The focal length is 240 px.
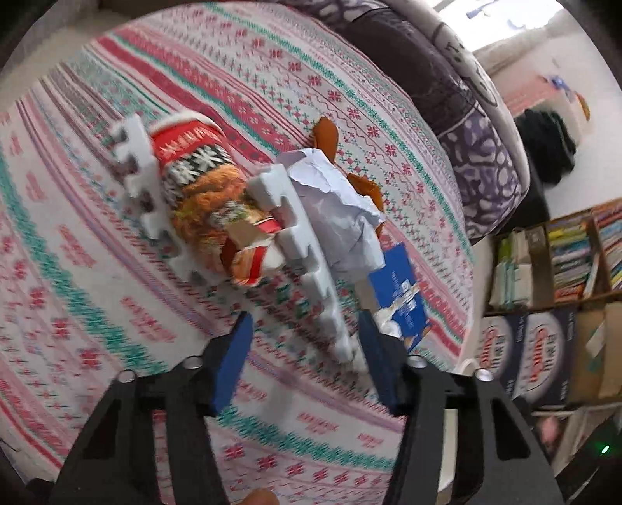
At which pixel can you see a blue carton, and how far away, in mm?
(400, 295), 189 mm

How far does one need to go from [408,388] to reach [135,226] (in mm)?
164

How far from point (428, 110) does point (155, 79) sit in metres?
0.424

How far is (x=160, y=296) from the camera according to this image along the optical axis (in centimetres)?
12.4

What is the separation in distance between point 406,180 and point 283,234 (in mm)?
197

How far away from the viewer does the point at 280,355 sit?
0.500ft

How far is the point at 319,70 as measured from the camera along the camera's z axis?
21.4cm

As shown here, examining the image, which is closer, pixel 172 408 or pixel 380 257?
pixel 172 408

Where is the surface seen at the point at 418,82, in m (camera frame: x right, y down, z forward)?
(0.199, -0.311, 0.306)

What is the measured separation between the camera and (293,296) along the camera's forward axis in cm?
16.5

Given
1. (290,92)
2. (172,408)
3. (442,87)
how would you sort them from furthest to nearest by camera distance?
(442,87)
(290,92)
(172,408)

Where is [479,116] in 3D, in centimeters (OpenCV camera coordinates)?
(33.8, -27.6, 31.3)

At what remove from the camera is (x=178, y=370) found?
68 mm

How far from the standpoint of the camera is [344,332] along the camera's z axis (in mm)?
152

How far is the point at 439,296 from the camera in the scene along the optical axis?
0.246 meters

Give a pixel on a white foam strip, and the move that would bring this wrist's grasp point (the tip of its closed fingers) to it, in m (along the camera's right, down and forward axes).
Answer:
(311, 249), offset (0.003, -0.039, -0.003)

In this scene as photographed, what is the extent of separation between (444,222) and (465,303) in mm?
119

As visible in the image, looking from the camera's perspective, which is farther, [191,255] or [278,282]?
[278,282]

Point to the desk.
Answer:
[97, 311]

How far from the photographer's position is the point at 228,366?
0.259ft
